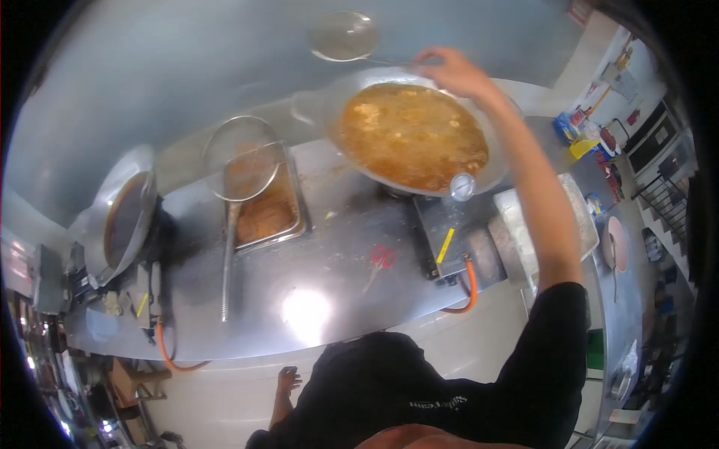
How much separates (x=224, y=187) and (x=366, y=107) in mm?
552

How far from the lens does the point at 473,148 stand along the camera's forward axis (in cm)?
53.5

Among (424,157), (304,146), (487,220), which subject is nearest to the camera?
(424,157)

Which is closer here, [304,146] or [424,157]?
[424,157]

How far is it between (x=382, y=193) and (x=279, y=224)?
0.347 meters

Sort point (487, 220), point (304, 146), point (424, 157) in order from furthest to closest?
1. point (304, 146)
2. point (487, 220)
3. point (424, 157)

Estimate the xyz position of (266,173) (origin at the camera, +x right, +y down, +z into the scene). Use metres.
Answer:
(-0.285, -0.183, 0.710)

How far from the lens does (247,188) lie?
27.74 inches

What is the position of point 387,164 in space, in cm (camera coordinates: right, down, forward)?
(8.1, -14.9, 51.3)

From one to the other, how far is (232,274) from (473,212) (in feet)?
2.609

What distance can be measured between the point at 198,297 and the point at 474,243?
965 millimetres

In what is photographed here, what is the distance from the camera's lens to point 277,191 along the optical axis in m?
0.701

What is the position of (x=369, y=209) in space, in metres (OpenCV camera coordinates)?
(0.054, -0.062, 0.735)

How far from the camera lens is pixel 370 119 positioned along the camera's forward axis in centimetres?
55.8

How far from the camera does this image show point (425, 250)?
0.691m

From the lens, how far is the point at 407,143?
0.529 m

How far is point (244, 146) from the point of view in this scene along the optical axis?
0.734 metres

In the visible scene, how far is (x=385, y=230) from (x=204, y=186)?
703 millimetres

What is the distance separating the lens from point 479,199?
649mm

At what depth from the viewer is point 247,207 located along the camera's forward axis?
0.682m

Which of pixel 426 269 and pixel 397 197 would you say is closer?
pixel 426 269

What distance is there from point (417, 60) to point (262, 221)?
0.586m
